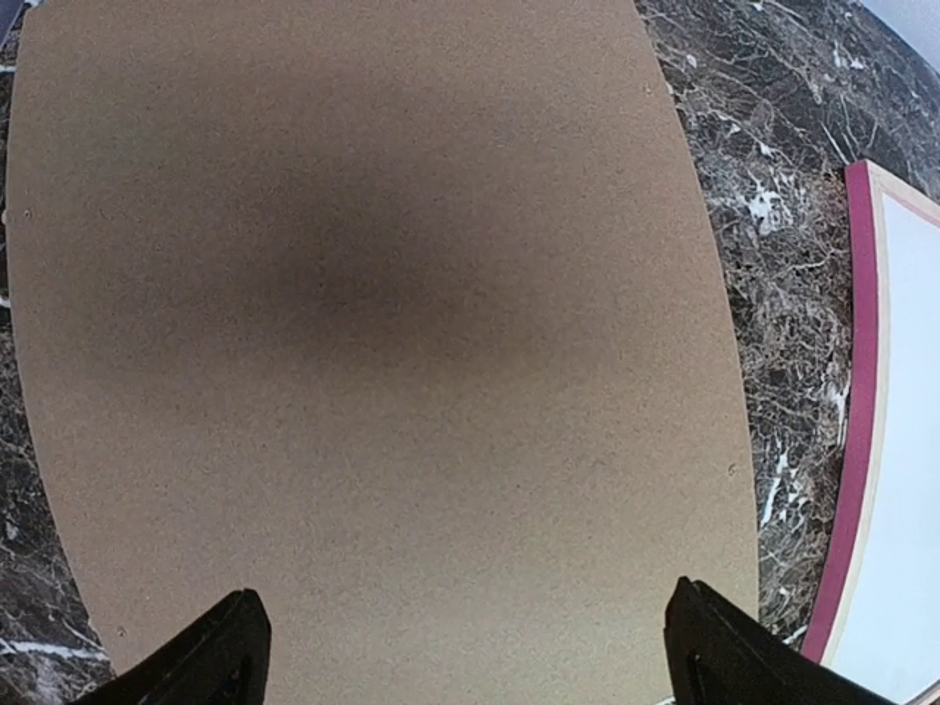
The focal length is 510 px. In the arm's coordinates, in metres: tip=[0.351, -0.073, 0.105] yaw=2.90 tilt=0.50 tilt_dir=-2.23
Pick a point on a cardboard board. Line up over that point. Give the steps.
Cardboard board: pixel (376, 341)
Going straight down, the gripper lands at: (415, 510)
Offset right in the picture ~ -0.013 m
Offset up in the picture ~ 0.062 m
Picture right, in the arm's axes = (cos(yaw), sin(yaw)) = (cos(2.90), sin(2.90)) = (-0.971, 0.239)
Picture up, in the arm's axes = (-sin(yaw), cos(yaw)) = (-0.239, -0.971)
Move = offset right * picture right + offset up * picture up = -0.013 * (-0.971, 0.239) + 0.062 * (-0.239, -0.971) = (-0.002, -0.063) m
Target = tip + move = (0.351, -0.073) + (-0.002, -0.063) = (0.349, -0.136) m
Distance to move = sqrt((-0.002)**2 + (-0.063)**2) = 0.063 m
Lined up to begin with (within 0.02 m)? 0.063 >= 0.02, so no
